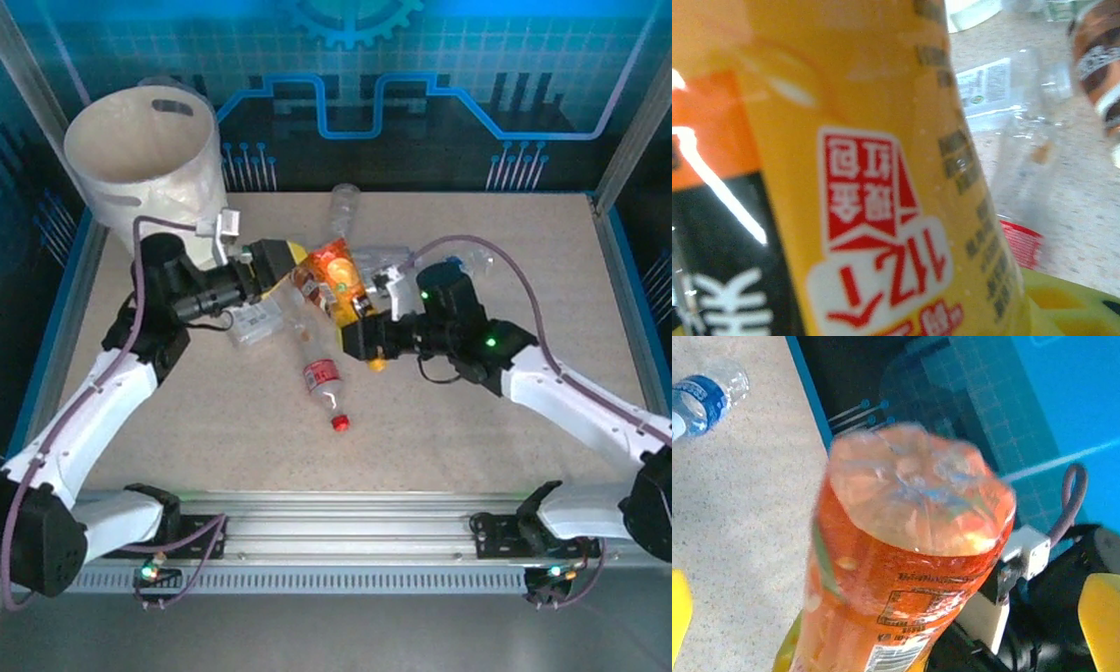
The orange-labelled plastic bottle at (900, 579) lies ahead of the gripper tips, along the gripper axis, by 12 mm.
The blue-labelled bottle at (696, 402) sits 410 mm from the gripper's fingertips.
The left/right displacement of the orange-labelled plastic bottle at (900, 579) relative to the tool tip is 4 mm right.
